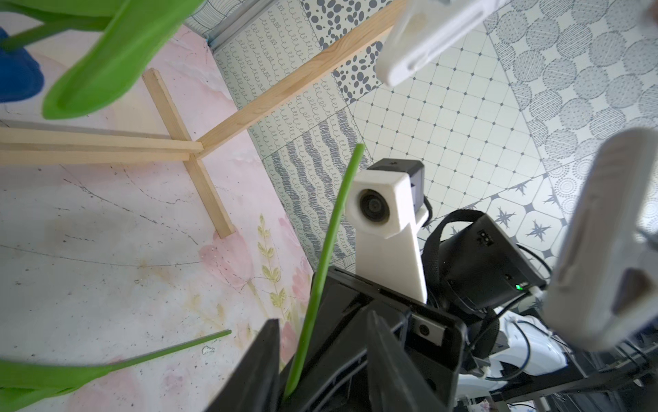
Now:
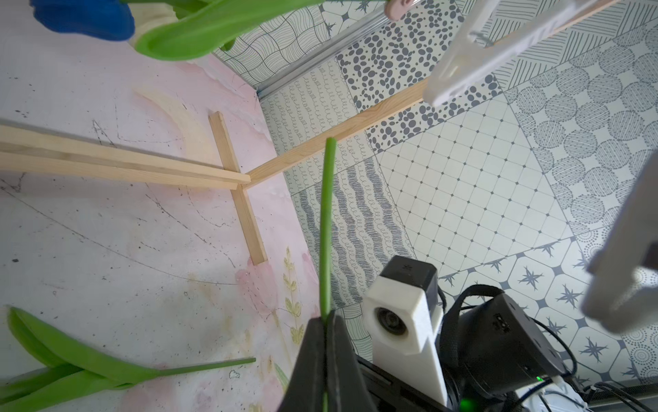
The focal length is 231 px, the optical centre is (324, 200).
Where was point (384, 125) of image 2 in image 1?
[355, 70]
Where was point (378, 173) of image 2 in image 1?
[352, 126]
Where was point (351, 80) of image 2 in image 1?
[314, 18]
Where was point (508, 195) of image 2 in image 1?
[484, 137]
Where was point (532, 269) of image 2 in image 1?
[505, 209]
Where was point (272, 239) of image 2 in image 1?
[241, 209]
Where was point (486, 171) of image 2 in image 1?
[462, 113]
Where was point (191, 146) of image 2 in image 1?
[122, 113]
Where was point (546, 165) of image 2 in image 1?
[523, 101]
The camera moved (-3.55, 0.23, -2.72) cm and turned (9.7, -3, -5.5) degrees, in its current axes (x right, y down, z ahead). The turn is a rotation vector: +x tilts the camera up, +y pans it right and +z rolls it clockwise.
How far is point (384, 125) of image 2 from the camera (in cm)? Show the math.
Same point in image 1: (355, 70)
Lens distortion: small, but non-square pixels can throw off triangulation
Estimated depth ≈ 66.5 cm
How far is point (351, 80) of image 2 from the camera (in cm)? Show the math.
Same point in image 1: (314, 18)
Lens distortion: small, but non-square pixels can throw off triangulation
Estimated depth ≈ 69.9 cm
